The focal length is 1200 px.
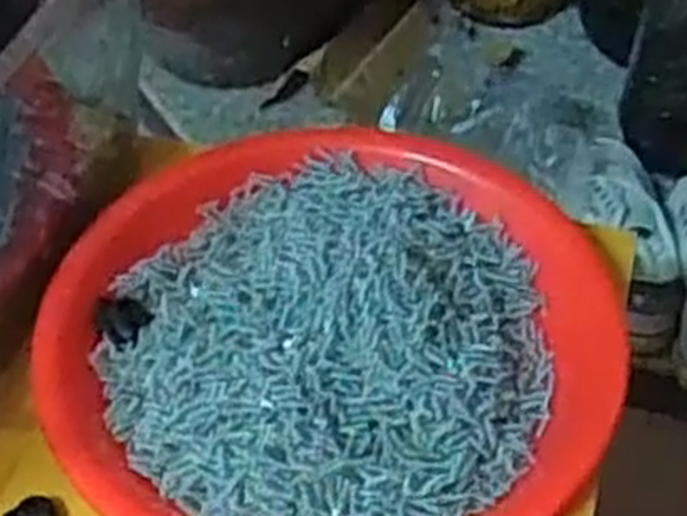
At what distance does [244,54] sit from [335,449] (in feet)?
3.063

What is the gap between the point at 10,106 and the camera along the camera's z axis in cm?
55.7

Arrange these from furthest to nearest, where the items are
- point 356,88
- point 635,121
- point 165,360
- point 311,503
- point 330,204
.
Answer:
point 356,88 → point 635,121 → point 330,204 → point 165,360 → point 311,503

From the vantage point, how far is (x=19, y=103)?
556 mm

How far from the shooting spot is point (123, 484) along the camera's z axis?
44.8cm

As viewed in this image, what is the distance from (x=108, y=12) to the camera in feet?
3.951

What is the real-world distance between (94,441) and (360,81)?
99.0 cm

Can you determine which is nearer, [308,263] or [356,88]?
[308,263]

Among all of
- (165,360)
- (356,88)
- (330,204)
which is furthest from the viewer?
(356,88)

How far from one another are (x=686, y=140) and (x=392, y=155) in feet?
2.433

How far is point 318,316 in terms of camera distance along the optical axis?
0.474m

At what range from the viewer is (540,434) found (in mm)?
473

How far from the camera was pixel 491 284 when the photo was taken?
515 mm

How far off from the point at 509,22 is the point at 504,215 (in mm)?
999

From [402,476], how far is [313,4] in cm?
96.0

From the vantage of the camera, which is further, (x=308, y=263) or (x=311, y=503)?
(x=308, y=263)

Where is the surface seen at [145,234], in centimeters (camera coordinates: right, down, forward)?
(-8.7, -1.0, 53.8)

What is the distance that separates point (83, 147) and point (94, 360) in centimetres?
10.7

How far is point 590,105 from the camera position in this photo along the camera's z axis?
1356 millimetres

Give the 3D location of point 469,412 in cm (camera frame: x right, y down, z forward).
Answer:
(4.8, 5.9, 45.8)

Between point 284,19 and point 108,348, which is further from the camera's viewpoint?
point 284,19

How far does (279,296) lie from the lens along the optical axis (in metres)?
0.485

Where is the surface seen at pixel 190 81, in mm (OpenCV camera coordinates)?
(-163, -190, 1312)
